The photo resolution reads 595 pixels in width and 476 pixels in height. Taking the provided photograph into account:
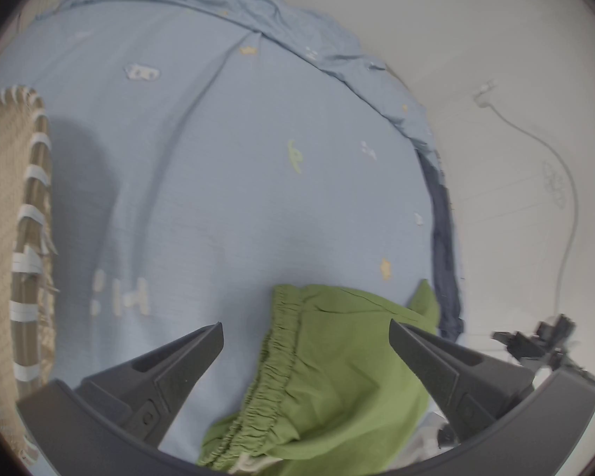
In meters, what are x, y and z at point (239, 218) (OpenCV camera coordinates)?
(-0.054, -0.018, 0.166)

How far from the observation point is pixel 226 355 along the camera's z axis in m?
0.133

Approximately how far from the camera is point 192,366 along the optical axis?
0.060m

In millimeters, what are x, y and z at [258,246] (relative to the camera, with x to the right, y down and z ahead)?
(-37, 8, 171)

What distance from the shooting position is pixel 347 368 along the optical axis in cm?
15.2

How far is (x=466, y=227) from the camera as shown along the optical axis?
676 mm

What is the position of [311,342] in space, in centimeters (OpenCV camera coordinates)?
(1.2, 9.6, 15.2)

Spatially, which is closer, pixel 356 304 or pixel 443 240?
pixel 356 304

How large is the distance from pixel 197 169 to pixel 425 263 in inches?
19.37

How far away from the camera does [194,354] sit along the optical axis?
0.063m

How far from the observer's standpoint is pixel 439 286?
393mm

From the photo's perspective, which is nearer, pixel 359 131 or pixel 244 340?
pixel 244 340

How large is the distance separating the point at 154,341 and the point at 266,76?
0.366 metres

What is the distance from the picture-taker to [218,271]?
14.6cm

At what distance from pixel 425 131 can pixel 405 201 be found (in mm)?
458

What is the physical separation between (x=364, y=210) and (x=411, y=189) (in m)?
0.260

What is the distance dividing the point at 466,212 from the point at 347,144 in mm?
844

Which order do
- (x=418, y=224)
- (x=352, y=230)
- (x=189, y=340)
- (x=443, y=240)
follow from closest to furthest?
(x=189, y=340) → (x=352, y=230) → (x=418, y=224) → (x=443, y=240)

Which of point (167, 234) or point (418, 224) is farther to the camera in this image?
point (418, 224)

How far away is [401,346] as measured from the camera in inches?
3.07

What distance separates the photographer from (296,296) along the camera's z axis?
16.0cm

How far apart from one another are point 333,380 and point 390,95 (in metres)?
0.704

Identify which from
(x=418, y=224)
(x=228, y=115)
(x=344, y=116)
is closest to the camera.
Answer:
(x=228, y=115)
